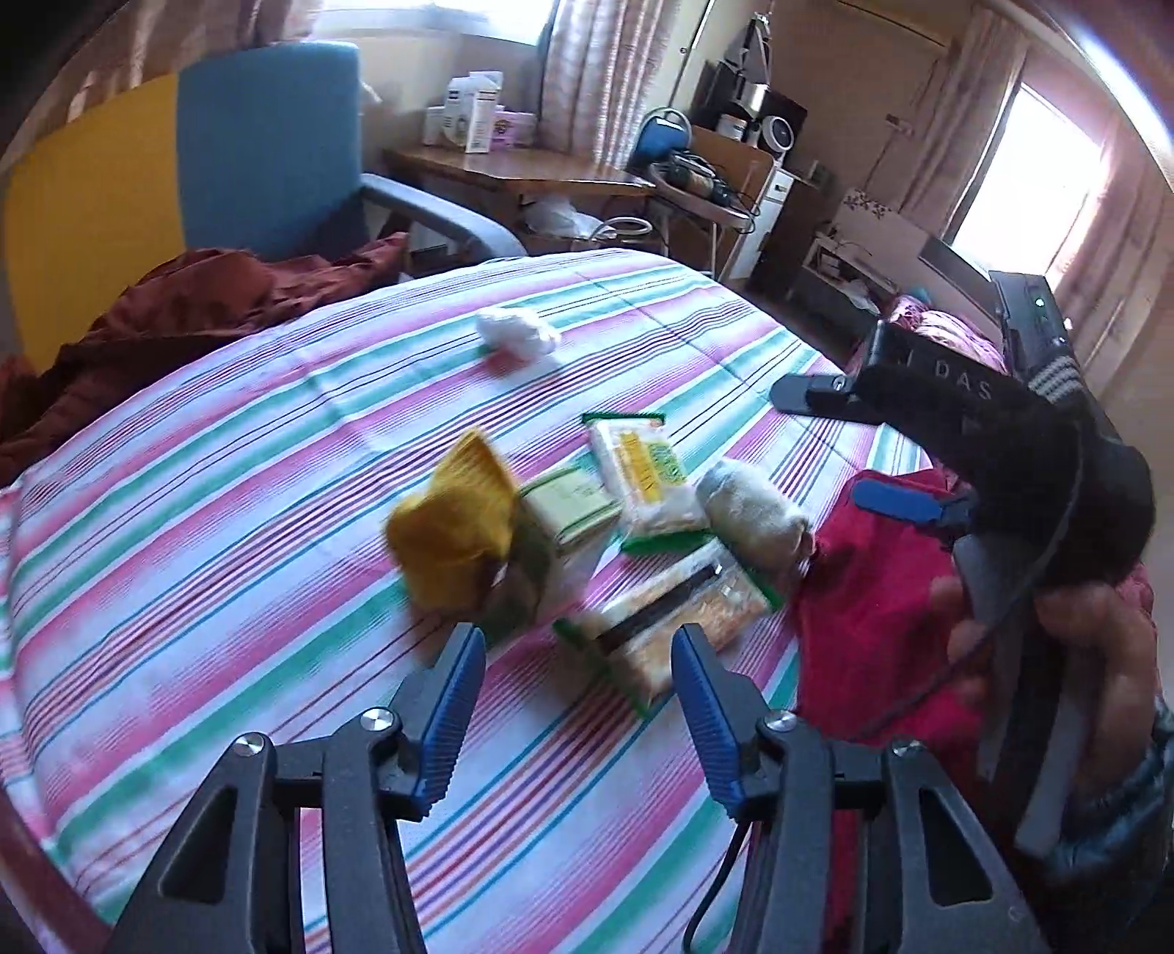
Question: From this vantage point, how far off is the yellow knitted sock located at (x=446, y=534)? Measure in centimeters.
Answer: I'd estimate 18.4 cm.

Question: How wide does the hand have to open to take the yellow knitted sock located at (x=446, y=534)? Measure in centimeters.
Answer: roughly 4.7 cm

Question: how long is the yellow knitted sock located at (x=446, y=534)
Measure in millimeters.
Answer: I'd guess 68 mm.

